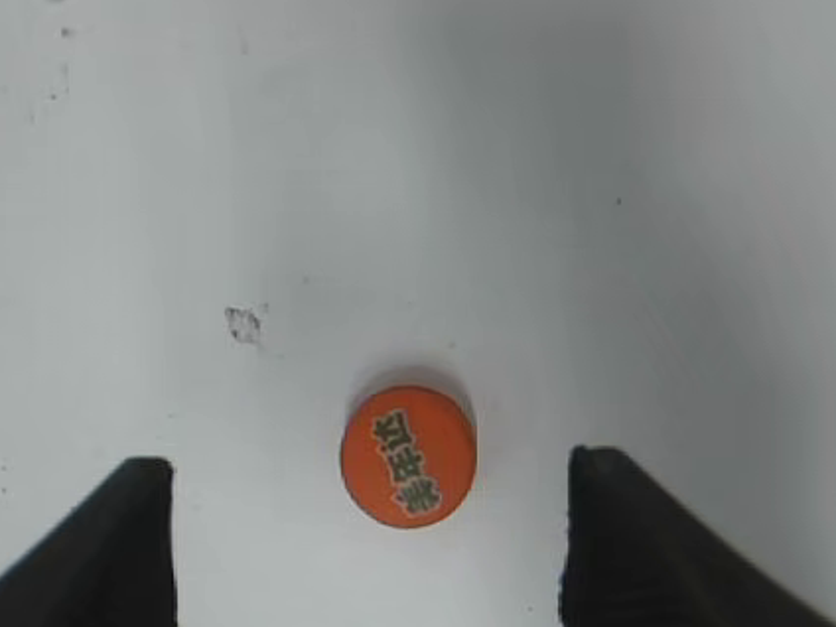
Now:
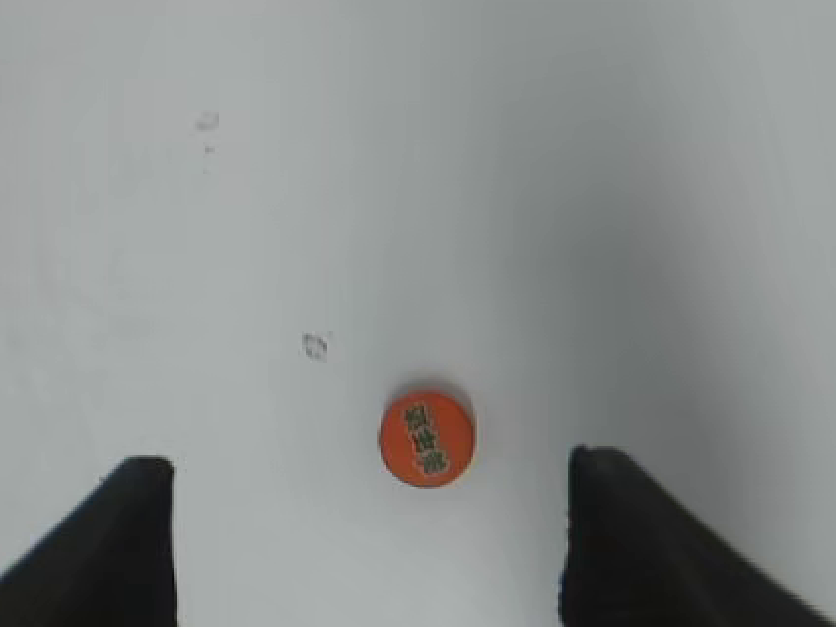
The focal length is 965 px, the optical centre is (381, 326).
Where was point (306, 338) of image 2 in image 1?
[231, 313]
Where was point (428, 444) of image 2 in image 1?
[412, 469]
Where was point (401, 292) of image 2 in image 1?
[363, 244]
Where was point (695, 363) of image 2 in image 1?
[786, 333]
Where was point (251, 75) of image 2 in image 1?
out of view
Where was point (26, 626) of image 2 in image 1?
on the gripper
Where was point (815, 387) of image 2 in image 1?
out of view
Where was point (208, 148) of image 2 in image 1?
[68, 36]
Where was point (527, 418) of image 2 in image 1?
[548, 417]
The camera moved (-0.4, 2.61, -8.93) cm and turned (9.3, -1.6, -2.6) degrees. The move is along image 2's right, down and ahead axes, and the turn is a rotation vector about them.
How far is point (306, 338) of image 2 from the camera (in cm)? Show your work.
Match in image 1: (231, 313)
Lens distortion: small
Without the rotation = (231, 313) rotated by (-9.3, 1.6, 2.6) degrees = (254, 464)
Disparity in y = 464 − 338 = 126 px
Pixels from centre = 464 − 326 = 138 px
Depth = (focal length × move down − pixels from centre × move ahead) / disparity = (965 × 2.61 − 138 × (-8.93)) / 126 = (2518.65 − (-1232.34)) / 126 = 3750.99 / 126 = 29.8 cm
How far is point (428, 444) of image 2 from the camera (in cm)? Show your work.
Match in image 1: (412, 469)
Lens distortion: small
Without the rotation = (412, 469) rotated by (-9.3, 1.6, 2.6) degrees = (430, 637)
Disparity in y = 637 − 444 = 193 px
Pixels from centre = 637 − 326 = 311 px
Depth = (focal length × move down − pixels from centre × move ahead) / disparity = (965 × 2.61 − 311 × (-8.93)) / 193 = (2518.65 − (-2777.23)) / 193 = 5295.88 / 193 = 27.4 cm
